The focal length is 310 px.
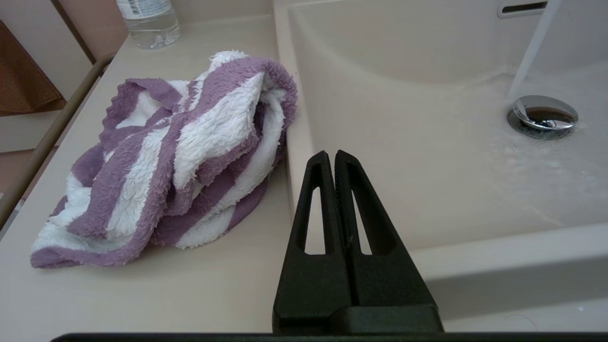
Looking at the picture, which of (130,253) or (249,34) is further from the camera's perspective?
(249,34)

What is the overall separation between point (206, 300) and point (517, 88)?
0.435m

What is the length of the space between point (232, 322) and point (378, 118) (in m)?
0.271

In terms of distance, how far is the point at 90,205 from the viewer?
0.187 m

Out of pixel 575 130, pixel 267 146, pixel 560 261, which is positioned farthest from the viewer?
pixel 575 130

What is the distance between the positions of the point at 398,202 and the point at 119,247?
220mm

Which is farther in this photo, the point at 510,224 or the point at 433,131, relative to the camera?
the point at 433,131

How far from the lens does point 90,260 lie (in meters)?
0.195

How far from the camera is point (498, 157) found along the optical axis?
318 millimetres

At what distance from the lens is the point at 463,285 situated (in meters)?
0.136

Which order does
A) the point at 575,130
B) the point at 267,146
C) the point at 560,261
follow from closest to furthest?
the point at 560,261 < the point at 267,146 < the point at 575,130

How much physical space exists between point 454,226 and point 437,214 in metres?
0.017

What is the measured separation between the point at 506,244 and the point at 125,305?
213mm

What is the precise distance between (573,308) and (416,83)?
31.1 cm

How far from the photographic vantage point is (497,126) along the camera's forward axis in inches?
13.84

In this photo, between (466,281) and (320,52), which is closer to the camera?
(466,281)

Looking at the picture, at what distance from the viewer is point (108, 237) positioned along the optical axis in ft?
0.620

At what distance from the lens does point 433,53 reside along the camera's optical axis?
0.396m

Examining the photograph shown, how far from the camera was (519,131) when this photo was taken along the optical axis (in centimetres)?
34.2

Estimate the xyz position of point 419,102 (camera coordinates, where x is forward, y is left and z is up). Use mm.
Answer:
(385, -144, 91)

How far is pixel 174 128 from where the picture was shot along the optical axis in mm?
161

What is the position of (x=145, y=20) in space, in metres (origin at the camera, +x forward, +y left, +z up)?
(0.406, 0.211, 0.206)

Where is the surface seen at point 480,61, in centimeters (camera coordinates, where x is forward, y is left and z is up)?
(40.3, -23.3, 15.0)
